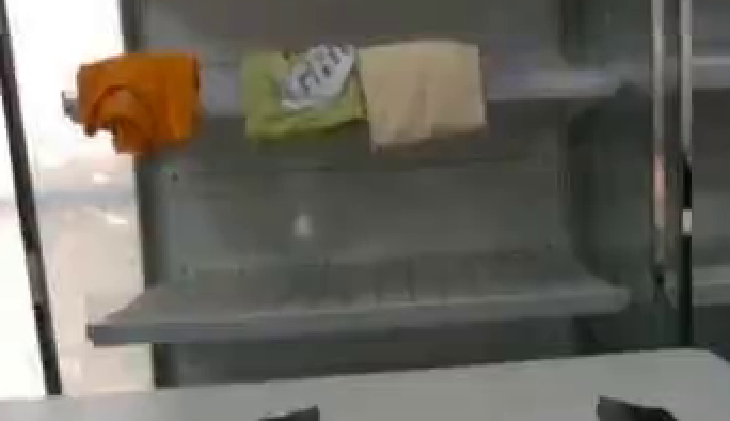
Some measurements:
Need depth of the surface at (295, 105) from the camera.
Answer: 114.6 centimetres
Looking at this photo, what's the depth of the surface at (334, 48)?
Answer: 116.2 centimetres
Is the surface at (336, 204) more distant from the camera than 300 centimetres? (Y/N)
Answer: N
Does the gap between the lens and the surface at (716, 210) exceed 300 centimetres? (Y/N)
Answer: N
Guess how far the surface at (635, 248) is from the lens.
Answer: 113.6 centimetres
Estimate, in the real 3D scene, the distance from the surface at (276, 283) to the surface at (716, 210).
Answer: 95.9 centimetres
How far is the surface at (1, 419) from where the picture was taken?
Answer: 60.4 centimetres
